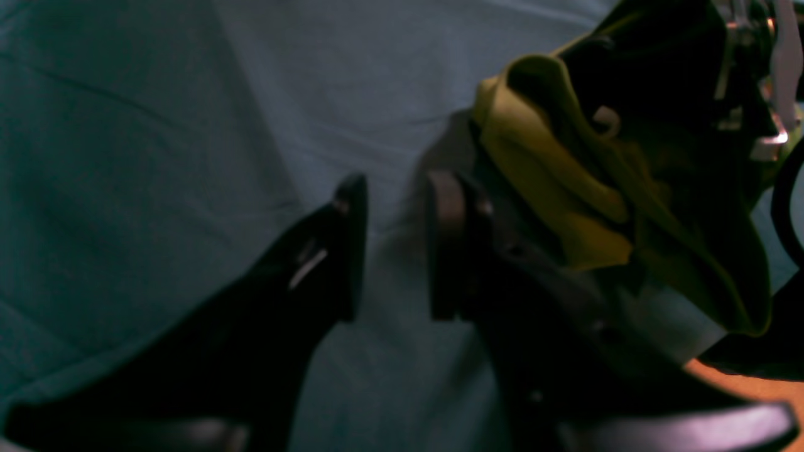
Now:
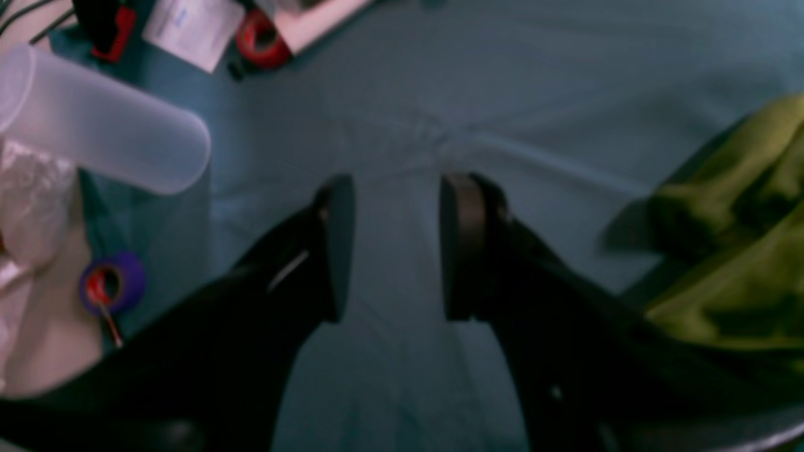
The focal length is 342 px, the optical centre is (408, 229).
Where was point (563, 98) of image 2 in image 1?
out of view
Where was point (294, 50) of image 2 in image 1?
out of view
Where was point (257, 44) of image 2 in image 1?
out of view
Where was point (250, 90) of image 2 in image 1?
out of view
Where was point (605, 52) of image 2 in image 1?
out of view
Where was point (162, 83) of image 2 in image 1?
out of view
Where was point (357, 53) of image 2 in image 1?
out of view
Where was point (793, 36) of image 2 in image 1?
out of view
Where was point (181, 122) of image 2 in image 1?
out of view
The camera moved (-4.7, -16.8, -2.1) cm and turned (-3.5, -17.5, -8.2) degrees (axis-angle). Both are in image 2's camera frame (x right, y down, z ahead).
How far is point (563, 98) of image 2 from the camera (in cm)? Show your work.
Match in image 1: out of view, so can't triangulate
Estimated depth ≈ 26.7 cm
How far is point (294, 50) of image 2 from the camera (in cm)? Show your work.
Match in image 1: out of view, so can't triangulate
Estimated depth ≈ 30.1 cm
